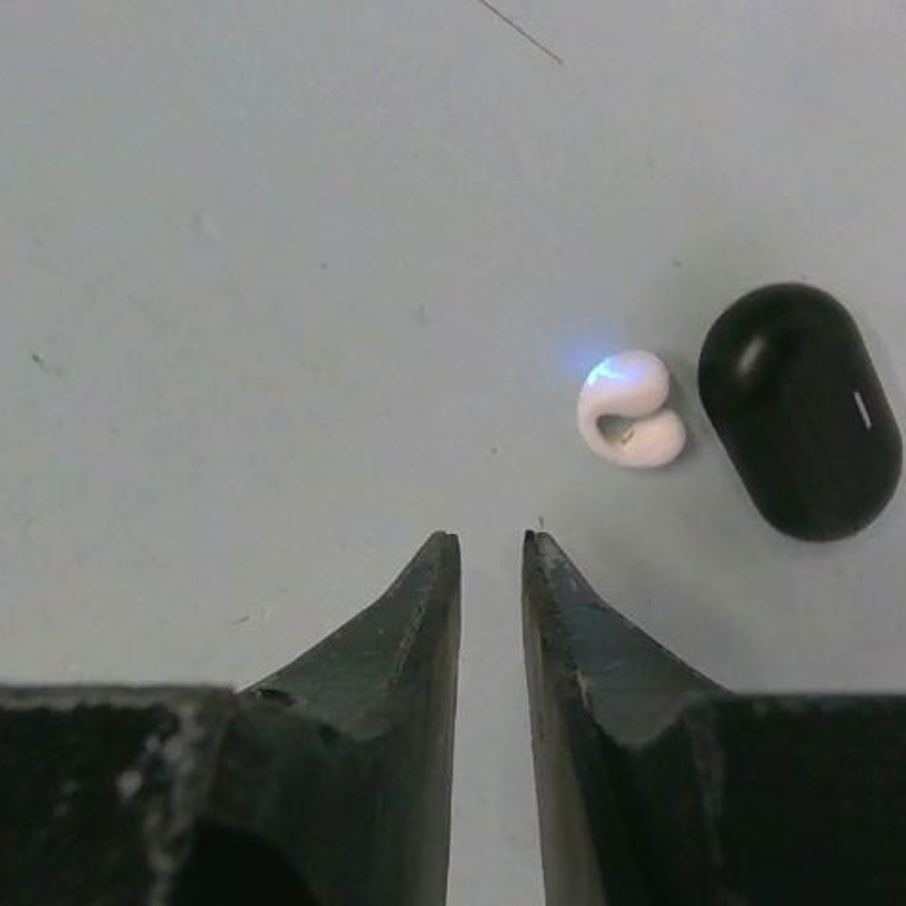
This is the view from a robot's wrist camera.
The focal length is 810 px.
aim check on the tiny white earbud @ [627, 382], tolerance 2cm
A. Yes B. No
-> B
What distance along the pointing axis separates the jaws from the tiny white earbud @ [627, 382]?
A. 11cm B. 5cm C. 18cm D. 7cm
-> B
